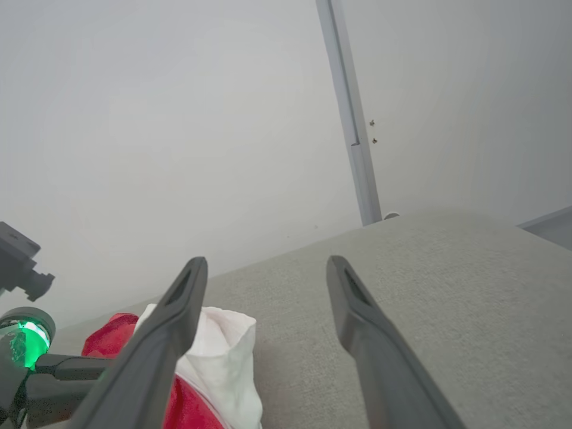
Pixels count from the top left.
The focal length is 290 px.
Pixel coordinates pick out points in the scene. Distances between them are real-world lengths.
est. distance pixel [296, 207] to pixel [29, 128] ... 516 mm
pixel [233, 249] z-depth ... 632 mm
viewer distance to pixel [296, 207] ... 630 mm
greater camera distance (pixel [29, 128], pixel [83, 267]) ... pixel [83, 267]
measured depth of pixel [389, 25] ... 560 mm
measured distance pixel [67, 230] to pixel [515, 86] ... 982 mm
pixel [67, 230] distance to camera ... 543 mm
pixel [515, 86] distance from viewpoint ... 654 mm
